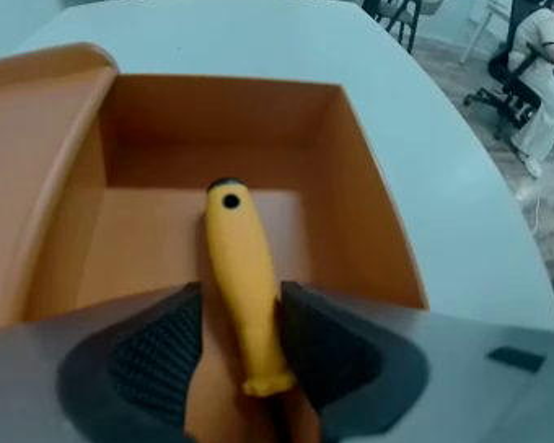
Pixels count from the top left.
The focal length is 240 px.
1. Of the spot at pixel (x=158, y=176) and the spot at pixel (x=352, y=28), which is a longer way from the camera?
the spot at pixel (x=352, y=28)
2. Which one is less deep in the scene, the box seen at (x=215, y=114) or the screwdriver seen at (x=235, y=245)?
the screwdriver
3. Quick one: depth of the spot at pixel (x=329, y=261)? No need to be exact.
around 5 in
